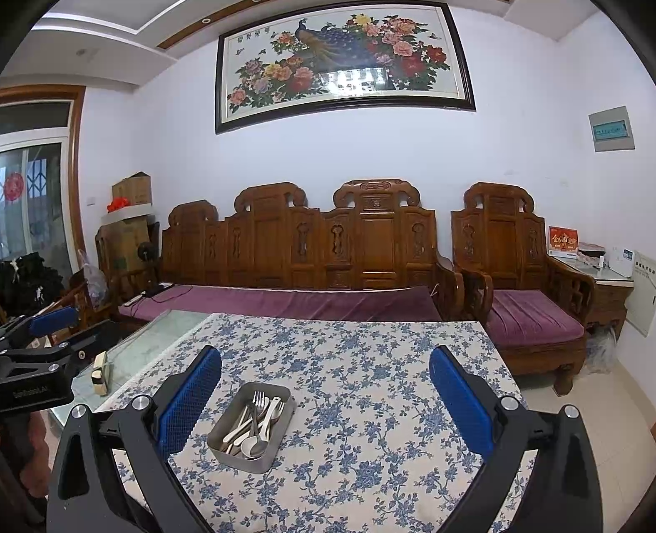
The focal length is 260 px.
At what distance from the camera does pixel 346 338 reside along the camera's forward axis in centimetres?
80.4

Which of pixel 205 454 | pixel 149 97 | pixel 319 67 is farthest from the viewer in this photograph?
pixel 149 97

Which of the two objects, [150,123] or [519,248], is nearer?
[519,248]

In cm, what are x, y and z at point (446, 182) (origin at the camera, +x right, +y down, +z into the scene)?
(72.1, -51.7, 138.9)

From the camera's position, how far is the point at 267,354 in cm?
73.4

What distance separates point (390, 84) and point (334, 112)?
0.414 metres

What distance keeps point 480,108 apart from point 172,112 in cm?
240.8

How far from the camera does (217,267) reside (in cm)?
175.3

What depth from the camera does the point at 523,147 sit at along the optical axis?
46.59 inches

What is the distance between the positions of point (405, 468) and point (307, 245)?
4.522ft

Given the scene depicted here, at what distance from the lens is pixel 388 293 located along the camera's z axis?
1.398 meters

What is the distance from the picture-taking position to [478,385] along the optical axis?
3.01 inches

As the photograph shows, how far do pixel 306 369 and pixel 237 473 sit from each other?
35.3cm

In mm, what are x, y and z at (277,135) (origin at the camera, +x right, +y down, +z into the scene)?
(-340, -889, 1547)

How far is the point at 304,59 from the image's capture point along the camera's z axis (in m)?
1.339

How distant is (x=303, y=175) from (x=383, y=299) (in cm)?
91.9

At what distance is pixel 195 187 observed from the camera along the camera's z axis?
69.94 inches

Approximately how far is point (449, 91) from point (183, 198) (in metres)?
2.117

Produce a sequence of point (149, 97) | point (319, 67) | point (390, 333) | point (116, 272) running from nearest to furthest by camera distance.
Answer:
point (390, 333) → point (319, 67) → point (116, 272) → point (149, 97)

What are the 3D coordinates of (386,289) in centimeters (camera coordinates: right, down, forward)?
(34.8, 13.3, 148.5)

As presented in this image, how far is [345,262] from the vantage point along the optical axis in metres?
1.546

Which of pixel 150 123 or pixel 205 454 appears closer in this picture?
pixel 205 454

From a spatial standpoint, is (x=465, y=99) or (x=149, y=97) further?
(x=149, y=97)
